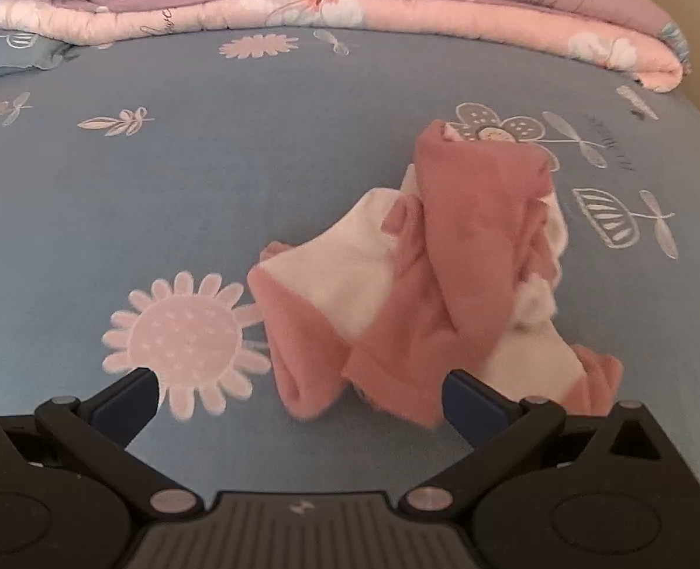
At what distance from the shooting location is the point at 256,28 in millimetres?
781

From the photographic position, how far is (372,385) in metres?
0.309

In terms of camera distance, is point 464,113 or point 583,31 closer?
point 464,113

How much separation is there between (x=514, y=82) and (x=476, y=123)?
0.648 feet

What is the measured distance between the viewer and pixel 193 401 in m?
0.322

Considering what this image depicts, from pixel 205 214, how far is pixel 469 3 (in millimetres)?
710

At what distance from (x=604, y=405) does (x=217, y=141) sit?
0.522 m

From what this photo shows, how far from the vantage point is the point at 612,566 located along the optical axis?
0.141 ft

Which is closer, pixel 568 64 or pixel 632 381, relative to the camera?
pixel 632 381

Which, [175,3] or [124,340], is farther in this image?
[175,3]

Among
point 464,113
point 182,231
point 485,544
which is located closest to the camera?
point 485,544

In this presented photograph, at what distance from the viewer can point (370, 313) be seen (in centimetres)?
34.6

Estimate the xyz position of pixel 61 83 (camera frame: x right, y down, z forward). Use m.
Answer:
(-0.547, -0.386, 0.643)

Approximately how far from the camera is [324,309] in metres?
0.343

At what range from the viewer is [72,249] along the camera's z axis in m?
0.404

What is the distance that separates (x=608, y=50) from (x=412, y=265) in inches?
33.77

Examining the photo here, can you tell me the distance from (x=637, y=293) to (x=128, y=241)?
1.847 feet

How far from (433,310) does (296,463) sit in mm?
149

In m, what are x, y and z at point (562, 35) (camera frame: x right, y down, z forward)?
(0.482, -0.531, 0.762)

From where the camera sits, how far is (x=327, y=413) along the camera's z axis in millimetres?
328

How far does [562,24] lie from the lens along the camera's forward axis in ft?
2.467

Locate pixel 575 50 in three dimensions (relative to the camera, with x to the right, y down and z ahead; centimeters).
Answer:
(51.9, -50.7, 78.1)

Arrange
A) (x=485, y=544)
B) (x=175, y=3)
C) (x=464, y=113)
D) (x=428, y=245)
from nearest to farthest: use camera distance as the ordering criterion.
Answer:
(x=485, y=544) → (x=428, y=245) → (x=464, y=113) → (x=175, y=3)
